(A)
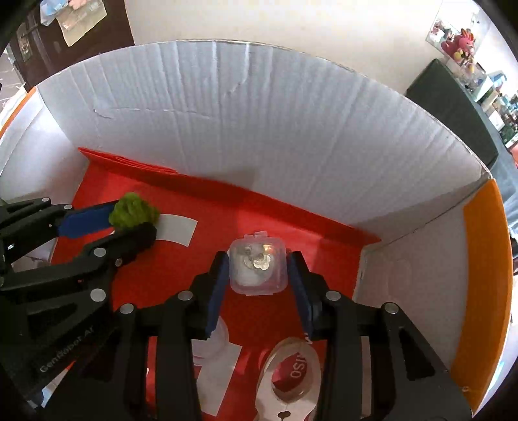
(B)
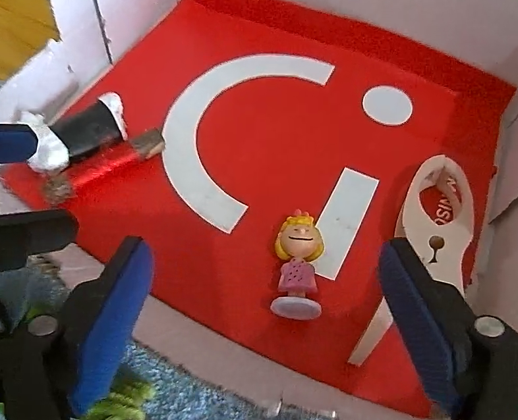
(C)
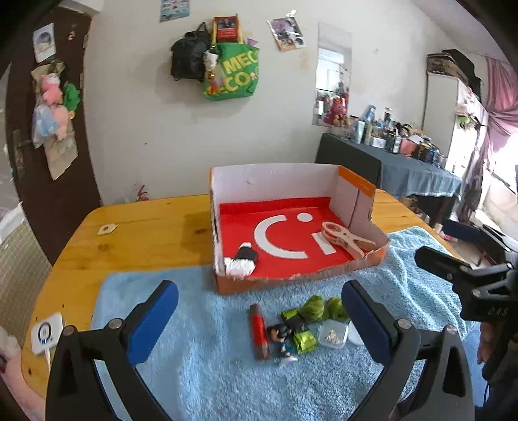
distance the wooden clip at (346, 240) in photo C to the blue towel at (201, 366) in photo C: 0.295 metres.
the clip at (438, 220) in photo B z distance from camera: 0.188 metres.
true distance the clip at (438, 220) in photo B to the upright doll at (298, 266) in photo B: 0.074 metres.
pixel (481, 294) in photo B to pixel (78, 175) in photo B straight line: 0.215 metres.
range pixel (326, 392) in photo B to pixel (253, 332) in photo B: 0.042 metres.
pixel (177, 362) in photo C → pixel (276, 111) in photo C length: 1.414 metres.
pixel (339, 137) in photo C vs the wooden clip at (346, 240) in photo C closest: The wooden clip at (346, 240) in photo C.
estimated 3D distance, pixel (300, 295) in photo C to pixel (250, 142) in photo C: 1.254 metres.
